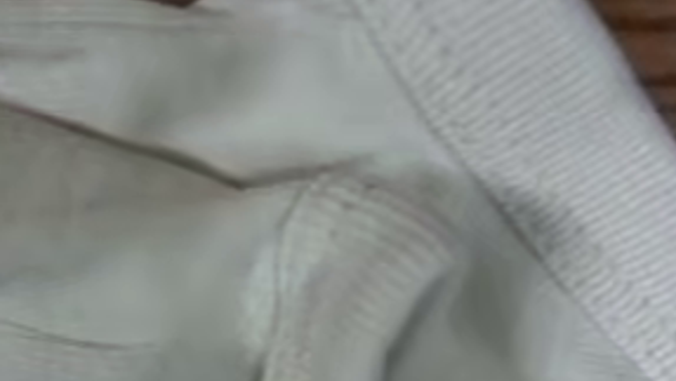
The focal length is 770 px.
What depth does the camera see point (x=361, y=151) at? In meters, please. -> 0.08
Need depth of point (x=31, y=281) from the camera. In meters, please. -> 0.08
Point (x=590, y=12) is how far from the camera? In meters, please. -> 0.07
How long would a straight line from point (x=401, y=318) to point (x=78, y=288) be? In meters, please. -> 0.04
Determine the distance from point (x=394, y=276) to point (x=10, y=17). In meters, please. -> 0.05
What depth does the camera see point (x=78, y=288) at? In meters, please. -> 0.08
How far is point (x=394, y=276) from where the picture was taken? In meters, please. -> 0.07
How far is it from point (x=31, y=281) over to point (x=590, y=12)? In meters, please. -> 0.06
